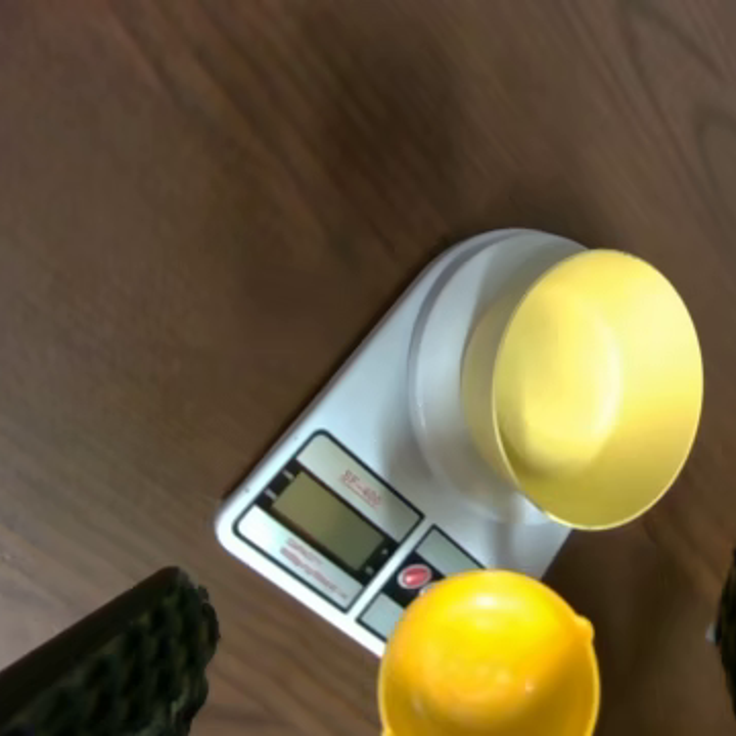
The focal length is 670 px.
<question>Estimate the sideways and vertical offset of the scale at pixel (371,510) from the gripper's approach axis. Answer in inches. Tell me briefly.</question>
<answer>Shift 1.6 inches to the left and 4.5 inches down.</answer>
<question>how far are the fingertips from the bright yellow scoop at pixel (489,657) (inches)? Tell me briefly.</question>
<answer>I estimate 4.6 inches.</answer>
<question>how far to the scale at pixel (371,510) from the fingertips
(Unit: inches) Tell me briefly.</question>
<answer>It's 8.2 inches.</answer>
